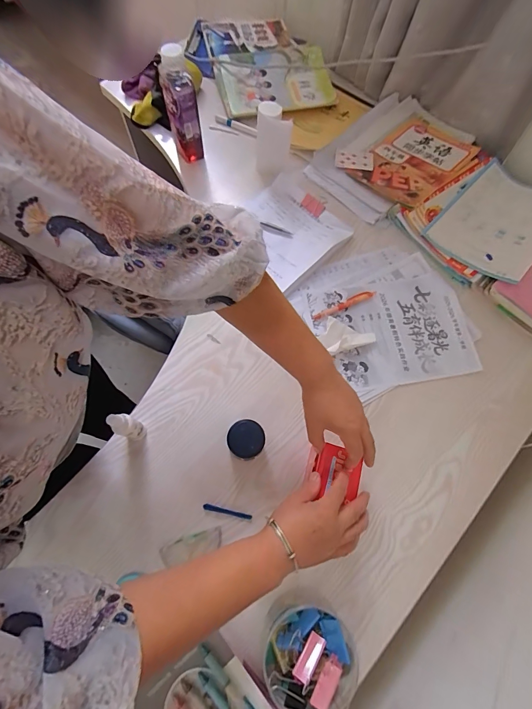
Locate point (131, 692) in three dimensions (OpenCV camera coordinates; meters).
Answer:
(-0.100, 0.253, 0.254)

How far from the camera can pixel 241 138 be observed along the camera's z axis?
2.643 ft

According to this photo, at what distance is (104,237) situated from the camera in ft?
0.863

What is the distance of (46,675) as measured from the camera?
9.47 inches

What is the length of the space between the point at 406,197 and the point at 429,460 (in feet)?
1.741

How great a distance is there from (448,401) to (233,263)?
47.6 centimetres

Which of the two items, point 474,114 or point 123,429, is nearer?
point 123,429

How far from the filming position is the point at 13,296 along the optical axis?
255 mm

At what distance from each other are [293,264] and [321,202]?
6.60 inches

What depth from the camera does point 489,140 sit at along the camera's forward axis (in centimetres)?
80.8

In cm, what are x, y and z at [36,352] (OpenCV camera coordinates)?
(-19.5, -0.2, 28.9)

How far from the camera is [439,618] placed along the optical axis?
1.732ft

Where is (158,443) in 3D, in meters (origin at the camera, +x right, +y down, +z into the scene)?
(-0.176, 0.145, 0.556)

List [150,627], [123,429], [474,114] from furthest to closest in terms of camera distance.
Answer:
[474,114] → [123,429] → [150,627]

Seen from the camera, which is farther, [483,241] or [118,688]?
[483,241]

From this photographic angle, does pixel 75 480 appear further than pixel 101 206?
Yes

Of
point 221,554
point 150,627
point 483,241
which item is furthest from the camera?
point 483,241

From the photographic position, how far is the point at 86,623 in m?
0.268

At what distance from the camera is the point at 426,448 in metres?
0.576

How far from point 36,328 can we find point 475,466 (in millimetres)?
654

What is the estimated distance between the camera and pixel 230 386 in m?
0.596

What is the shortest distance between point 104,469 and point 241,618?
0.991ft

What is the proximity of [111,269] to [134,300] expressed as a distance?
96 mm
